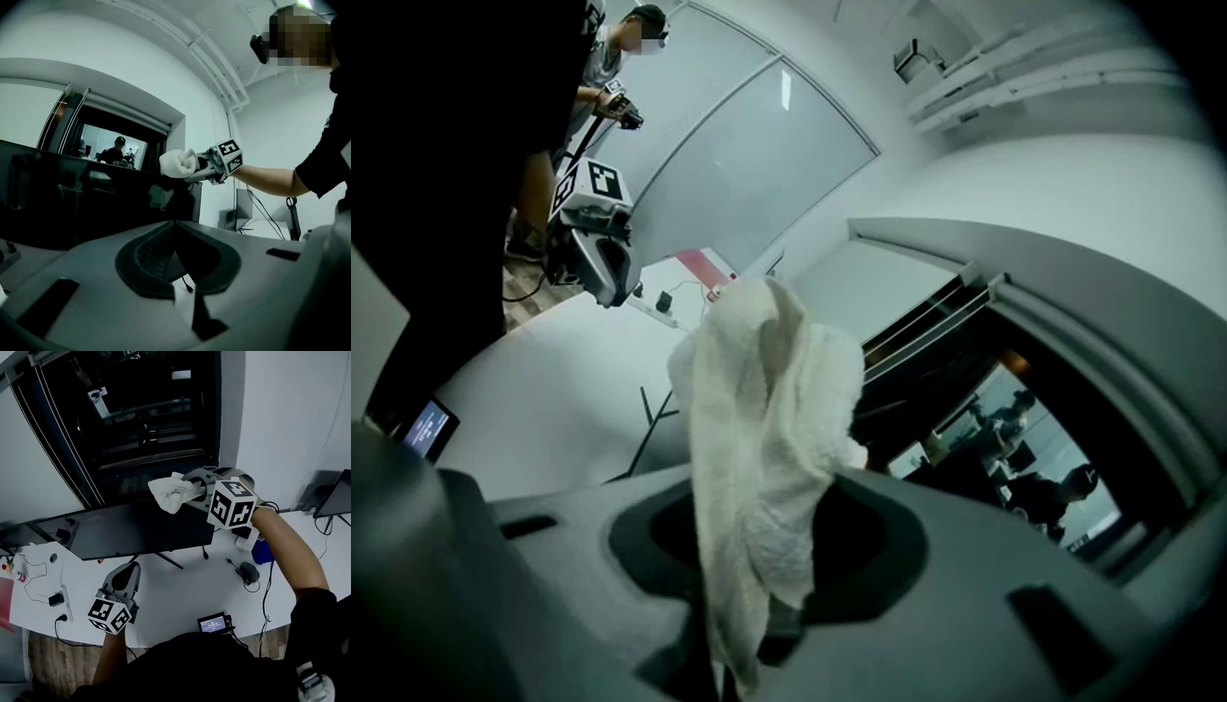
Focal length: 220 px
<question>Tell me how far into the scene the cloth at pixel <756, 462> sits, measured from the camera.</question>
<answer>0.080 m.</answer>
<question>What's the additional depth of pixel <871, 271> compared with pixel <579, 374>?</question>
<answer>0.654 m.</answer>
<question>depth of pixel <850, 182></question>
<answer>1.465 m.</answer>
